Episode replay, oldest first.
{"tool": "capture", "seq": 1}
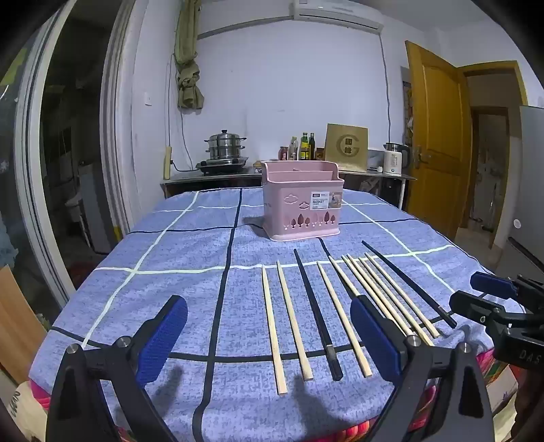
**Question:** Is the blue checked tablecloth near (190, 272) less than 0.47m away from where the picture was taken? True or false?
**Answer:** True

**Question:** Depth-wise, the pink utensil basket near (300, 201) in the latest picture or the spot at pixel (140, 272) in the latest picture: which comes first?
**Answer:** The nearer one is the spot at pixel (140, 272) in the latest picture.

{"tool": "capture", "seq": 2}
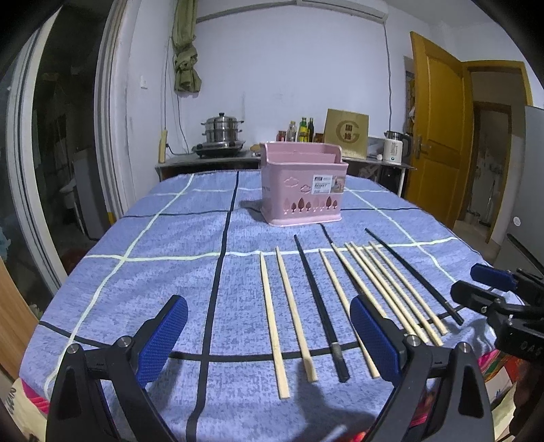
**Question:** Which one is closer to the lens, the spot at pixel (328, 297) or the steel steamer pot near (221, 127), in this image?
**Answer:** The spot at pixel (328, 297) is in front.

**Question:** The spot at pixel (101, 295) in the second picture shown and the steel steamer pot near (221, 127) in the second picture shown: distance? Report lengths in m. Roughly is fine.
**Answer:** I get 1.36m.

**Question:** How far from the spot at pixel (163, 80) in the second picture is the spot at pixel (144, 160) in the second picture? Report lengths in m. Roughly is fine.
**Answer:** roughly 0.65m

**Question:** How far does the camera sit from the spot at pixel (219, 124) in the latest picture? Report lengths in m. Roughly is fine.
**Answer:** It's about 1.25m away.

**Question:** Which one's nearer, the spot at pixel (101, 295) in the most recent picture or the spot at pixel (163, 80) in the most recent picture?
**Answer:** The spot at pixel (101, 295) in the most recent picture is closer to the camera.

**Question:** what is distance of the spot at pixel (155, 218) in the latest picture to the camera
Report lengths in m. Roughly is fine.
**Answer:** Approximately 0.38m.

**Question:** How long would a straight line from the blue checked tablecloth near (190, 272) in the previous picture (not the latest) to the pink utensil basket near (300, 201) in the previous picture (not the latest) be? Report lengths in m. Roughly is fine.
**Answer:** They're about 0.22m apart.

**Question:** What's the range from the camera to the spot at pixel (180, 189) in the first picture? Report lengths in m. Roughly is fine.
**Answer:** I'd say 1.46m.

